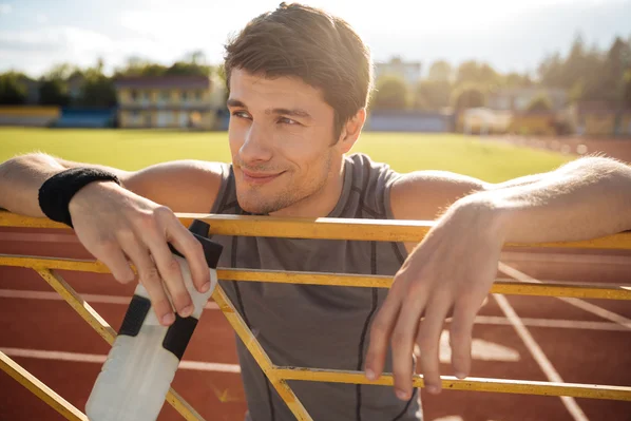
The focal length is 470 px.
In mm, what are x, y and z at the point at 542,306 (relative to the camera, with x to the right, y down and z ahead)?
(2622, 1107, 5463)

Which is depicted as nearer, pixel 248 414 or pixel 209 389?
pixel 248 414

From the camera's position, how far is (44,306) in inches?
212

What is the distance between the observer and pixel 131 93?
62.4 m

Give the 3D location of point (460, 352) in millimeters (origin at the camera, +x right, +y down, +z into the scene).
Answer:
(281, 276, 917)

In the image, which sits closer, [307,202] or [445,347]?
[307,202]

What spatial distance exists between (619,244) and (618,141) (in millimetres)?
46602

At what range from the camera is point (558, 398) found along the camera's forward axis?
3.76m

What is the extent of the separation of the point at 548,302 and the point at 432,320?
5365 mm

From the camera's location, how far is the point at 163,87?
62.5 m

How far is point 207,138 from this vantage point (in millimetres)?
36882

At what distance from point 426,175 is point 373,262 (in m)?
0.49

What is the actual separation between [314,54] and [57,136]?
39818mm

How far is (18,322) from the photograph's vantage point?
16.3 ft

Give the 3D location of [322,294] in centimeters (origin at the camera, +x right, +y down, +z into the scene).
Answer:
(3, 35, 197)

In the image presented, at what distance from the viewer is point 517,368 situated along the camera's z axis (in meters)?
4.10

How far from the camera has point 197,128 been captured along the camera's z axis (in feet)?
200

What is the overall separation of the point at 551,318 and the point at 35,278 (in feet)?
21.0

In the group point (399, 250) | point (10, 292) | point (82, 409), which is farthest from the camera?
point (10, 292)

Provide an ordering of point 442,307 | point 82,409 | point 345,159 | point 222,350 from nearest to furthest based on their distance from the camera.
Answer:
1. point 442,307
2. point 345,159
3. point 82,409
4. point 222,350

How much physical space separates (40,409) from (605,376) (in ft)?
15.0

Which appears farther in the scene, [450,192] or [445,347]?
[445,347]

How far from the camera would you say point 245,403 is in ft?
12.0
